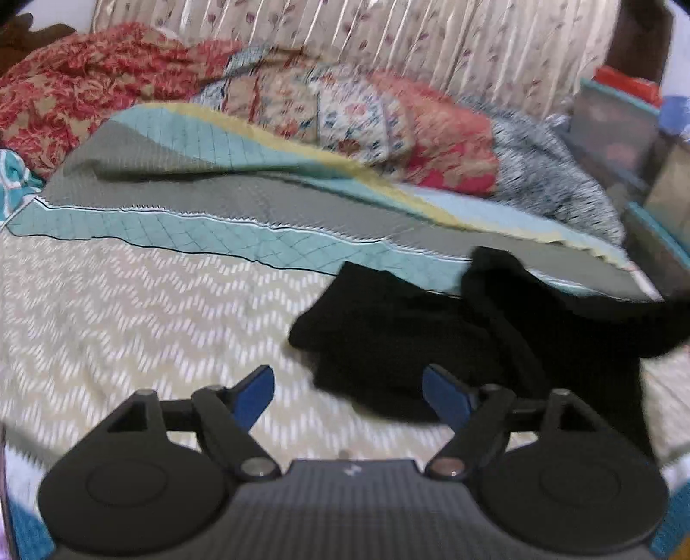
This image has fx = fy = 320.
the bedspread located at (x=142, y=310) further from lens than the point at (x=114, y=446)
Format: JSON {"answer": true}
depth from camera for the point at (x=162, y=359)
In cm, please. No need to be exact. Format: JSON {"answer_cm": 23}
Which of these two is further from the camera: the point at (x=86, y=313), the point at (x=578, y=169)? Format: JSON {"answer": "point at (x=578, y=169)"}
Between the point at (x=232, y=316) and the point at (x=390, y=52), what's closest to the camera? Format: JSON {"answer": "point at (x=232, y=316)"}
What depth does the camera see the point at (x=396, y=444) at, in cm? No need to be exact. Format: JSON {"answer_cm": 24}
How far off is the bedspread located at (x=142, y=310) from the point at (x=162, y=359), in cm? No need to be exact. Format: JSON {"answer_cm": 7}
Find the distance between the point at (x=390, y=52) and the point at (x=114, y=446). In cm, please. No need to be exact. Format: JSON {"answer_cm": 131}
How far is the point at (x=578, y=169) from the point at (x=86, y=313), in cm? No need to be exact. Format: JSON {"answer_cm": 113}
